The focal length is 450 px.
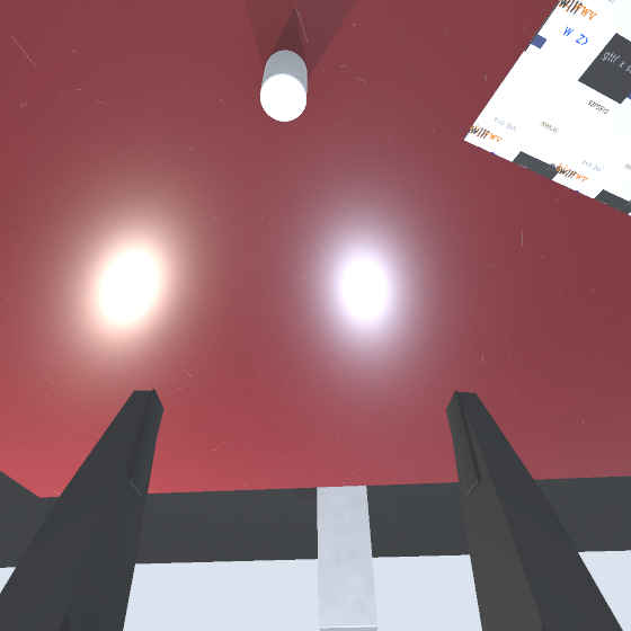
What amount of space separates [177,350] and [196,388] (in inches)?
3.08

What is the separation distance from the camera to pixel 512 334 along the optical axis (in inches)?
19.46

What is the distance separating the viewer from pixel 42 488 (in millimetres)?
815

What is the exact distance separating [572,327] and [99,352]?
0.53 meters

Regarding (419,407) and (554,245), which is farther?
(419,407)

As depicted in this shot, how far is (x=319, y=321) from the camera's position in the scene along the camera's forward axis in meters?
0.48

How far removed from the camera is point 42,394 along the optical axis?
0.58 meters

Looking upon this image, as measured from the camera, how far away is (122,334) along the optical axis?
0.49m

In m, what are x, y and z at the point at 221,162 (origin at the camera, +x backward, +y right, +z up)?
(-0.340, -0.072, 0.117)

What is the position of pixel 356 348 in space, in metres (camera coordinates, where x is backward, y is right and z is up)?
(-0.512, 0.047, -0.038)

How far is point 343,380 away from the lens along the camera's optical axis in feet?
1.84

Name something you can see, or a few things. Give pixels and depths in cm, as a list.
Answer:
- cylinder [284,86]: 26.1 cm

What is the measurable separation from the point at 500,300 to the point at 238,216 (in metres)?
0.27

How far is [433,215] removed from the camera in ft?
1.24

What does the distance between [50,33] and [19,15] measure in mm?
17

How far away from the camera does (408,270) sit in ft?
1.39

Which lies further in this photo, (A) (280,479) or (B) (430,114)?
(A) (280,479)

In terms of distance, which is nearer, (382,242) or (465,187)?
(465,187)
